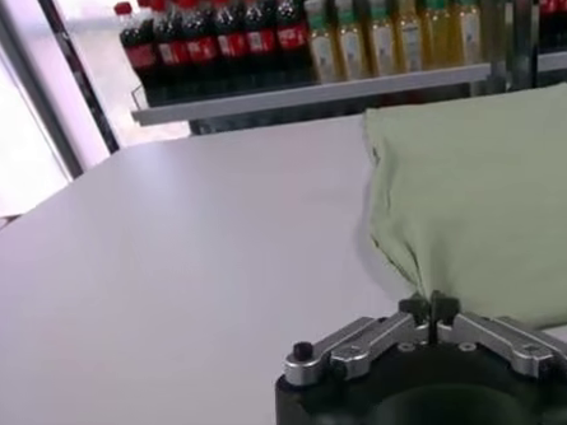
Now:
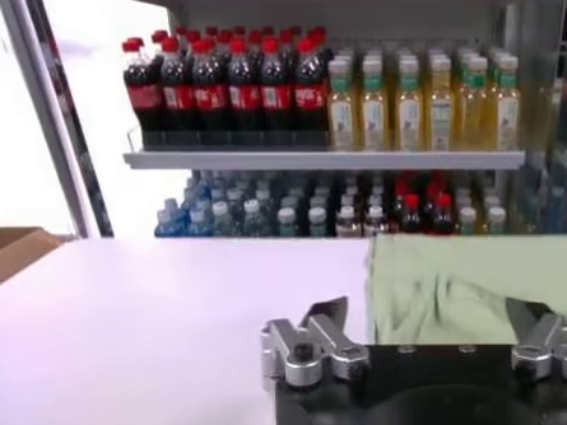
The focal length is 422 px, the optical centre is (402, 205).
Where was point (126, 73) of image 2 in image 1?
[122, 36]
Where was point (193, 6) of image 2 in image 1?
out of view
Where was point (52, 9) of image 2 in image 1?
out of view
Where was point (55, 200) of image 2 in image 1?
[64, 183]
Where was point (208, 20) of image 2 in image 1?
out of view
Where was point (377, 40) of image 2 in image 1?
out of view
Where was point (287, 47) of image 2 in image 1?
out of view
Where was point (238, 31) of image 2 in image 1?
out of view
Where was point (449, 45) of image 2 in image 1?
out of view
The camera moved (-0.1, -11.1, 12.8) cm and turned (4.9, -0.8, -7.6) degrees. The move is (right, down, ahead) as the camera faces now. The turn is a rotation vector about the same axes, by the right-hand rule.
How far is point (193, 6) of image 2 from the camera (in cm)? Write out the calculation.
In image 1: out of view, so can't triangulate
Depth by eye ≈ 113.4 cm
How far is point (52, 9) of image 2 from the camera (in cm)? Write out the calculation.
In image 1: out of view, so can't triangulate
Depth by eye ≈ 142.6 cm
